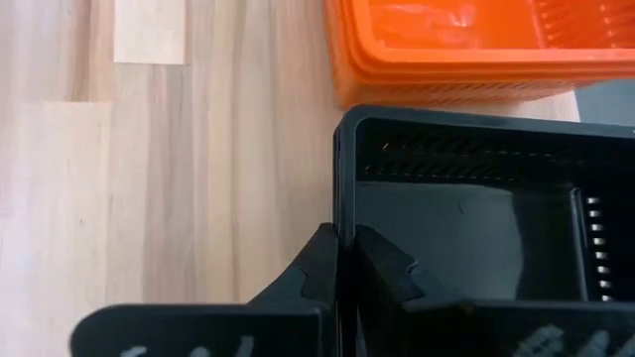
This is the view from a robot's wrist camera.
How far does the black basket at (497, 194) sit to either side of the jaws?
Close to 3.6 in right.

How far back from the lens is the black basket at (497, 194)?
7.2 in.

